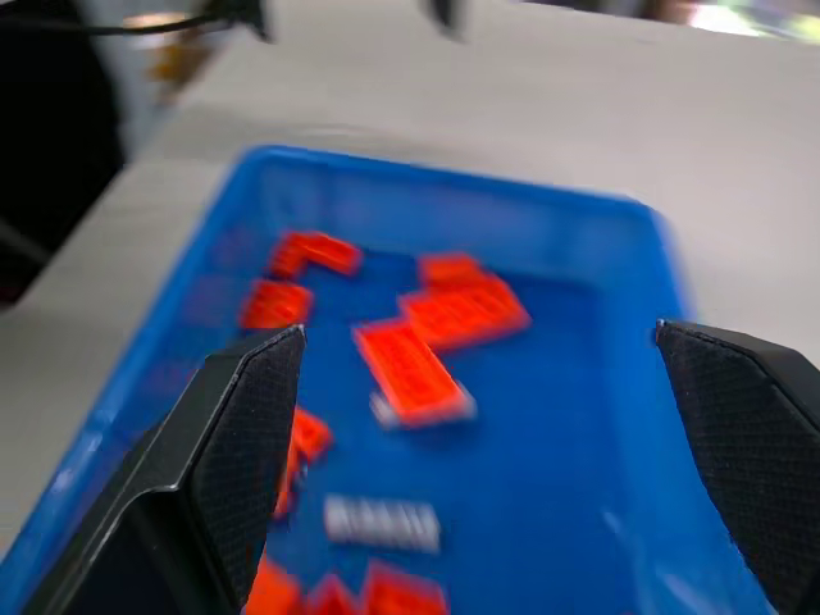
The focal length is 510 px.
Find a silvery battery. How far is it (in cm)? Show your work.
Position in the image: (393, 524)
Endpoints: (324, 518), (440, 528)
Span in the image = √((440 - 324)² + (528 - 518)²) = 116 px
Real span ≈ 4.7 cm
Distance = focal length · real span / span in the image = 510 · 4.7 / 116 = 20.7 cm
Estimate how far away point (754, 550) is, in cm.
7.3
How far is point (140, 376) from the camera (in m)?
0.187
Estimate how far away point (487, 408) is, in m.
0.243
